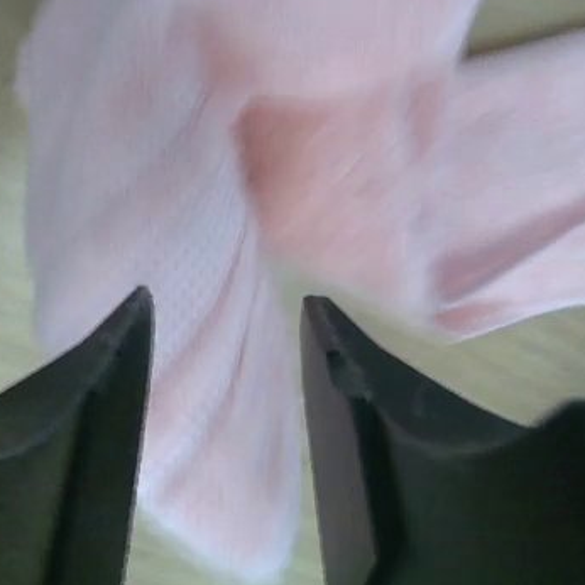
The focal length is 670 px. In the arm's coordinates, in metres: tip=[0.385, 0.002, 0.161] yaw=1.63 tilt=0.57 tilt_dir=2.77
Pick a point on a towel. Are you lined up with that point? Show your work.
Towel: pixel (540, 169)
Going straight down, the gripper lands at: (148, 148)
Offset right in the picture ≈ 0.174 m
Offset up in the picture ≈ -0.015 m
Picture right, in the arm's axes = (cos(yaw), sin(yaw)) = (cos(1.63), sin(1.63)) = (-0.059, 0.998)
Picture up, in the arm's axes = (-sin(yaw), cos(yaw)) = (-0.998, -0.059)
Move = offset right × picture right + offset up × picture up = 0.174 × (-0.059, 0.998) + (-0.015) × (-0.998, -0.059) = (0.005, 0.175) m
New position = tip + move = (0.385, 0.002) + (0.005, 0.175) = (0.390, 0.177) m
Distance to move = √(0.005² + 0.175²) = 0.175 m
Lined up (within 0.02 m)? 0.175 ≥ 0.02, so no
